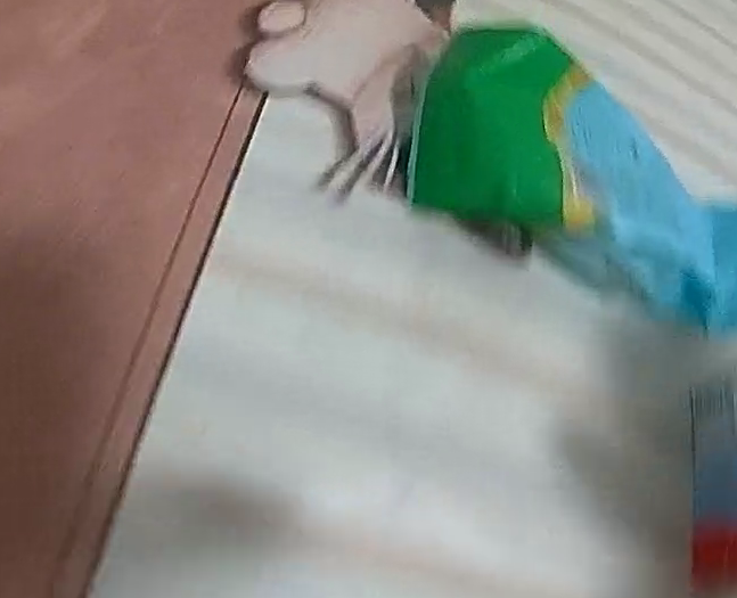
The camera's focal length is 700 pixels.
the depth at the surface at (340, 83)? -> Its depth is about 30.4 centimeters.
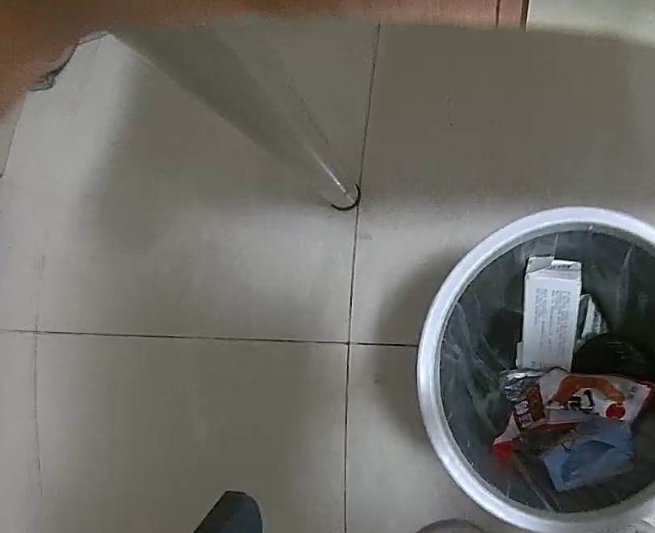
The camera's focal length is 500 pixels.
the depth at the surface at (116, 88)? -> Its depth is about 82.7 centimeters.
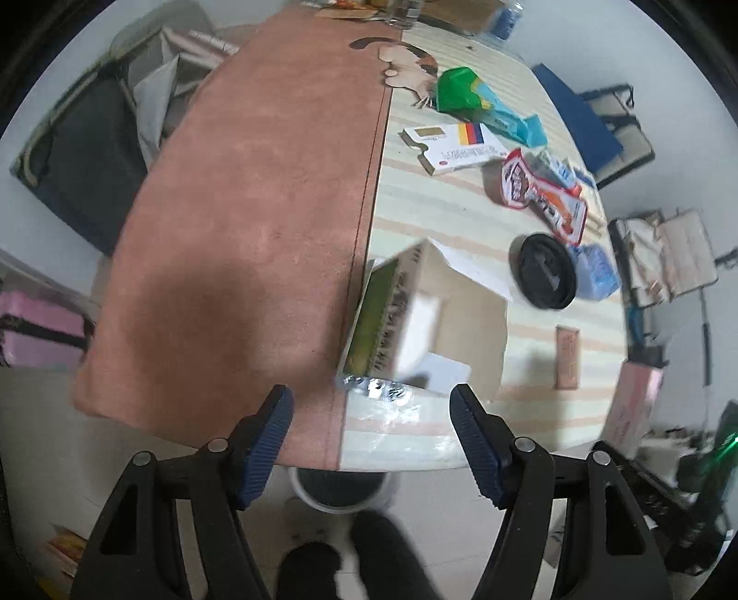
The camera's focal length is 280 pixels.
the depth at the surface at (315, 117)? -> Its depth is about 27.5 centimeters.
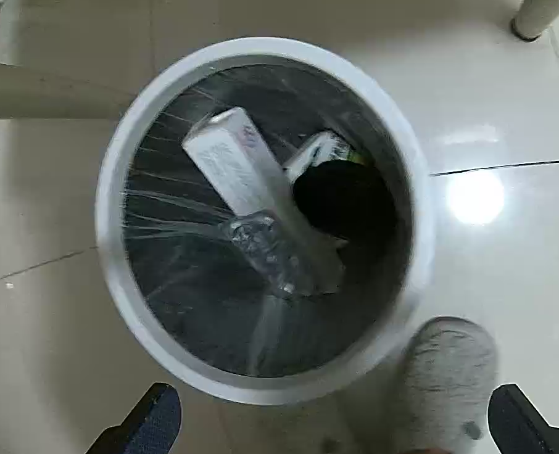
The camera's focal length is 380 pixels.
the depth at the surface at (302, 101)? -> Its depth is about 26.3 centimeters.
